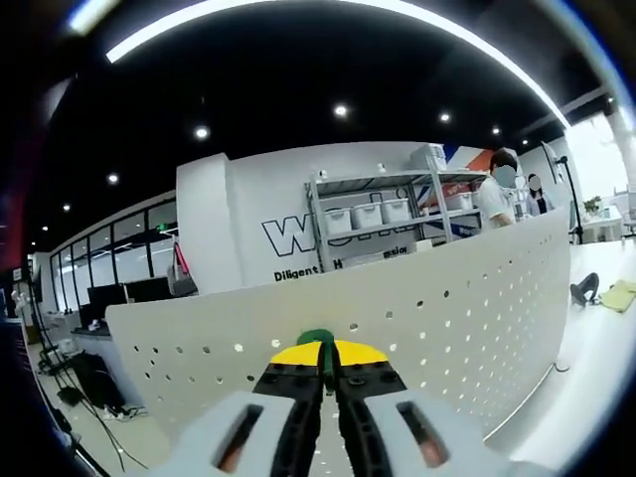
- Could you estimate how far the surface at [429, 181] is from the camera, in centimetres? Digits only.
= 272.5
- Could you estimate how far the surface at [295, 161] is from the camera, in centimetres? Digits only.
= 265.1
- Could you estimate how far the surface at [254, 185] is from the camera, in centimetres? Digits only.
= 254.3
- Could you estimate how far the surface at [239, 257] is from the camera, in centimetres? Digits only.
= 232.4
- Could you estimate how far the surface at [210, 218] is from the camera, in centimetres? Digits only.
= 215.0
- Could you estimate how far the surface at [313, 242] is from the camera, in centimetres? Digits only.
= 259.5
